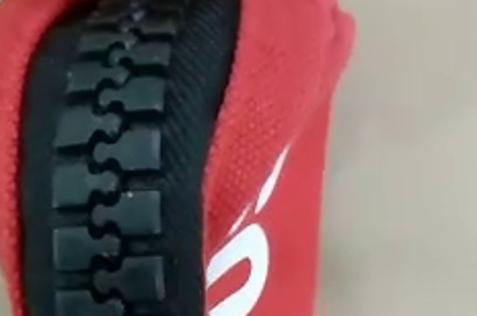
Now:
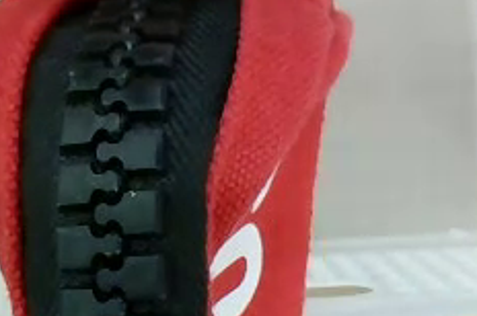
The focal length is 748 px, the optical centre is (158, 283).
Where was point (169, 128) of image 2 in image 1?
on the gripper
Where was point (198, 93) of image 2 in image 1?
on the gripper
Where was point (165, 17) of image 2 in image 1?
on the gripper
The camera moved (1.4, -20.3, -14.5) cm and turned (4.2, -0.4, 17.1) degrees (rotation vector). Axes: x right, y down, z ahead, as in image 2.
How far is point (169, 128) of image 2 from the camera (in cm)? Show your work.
In image 1: it moves with the camera, so can't triangulate
Depth ~ 8.1 cm
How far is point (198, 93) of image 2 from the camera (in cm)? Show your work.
In image 1: it moves with the camera, so can't triangulate
Depth ~ 8.6 cm
